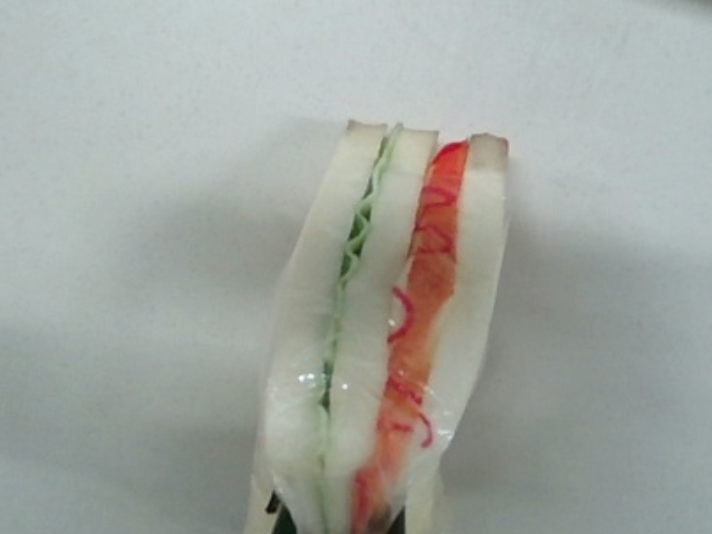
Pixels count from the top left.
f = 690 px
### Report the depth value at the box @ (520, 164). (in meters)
not in view

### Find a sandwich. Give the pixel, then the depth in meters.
(386, 348), 0.157 meters

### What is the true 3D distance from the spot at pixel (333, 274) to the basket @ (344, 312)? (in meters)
no basket in view

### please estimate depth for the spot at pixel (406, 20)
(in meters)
0.208 meters

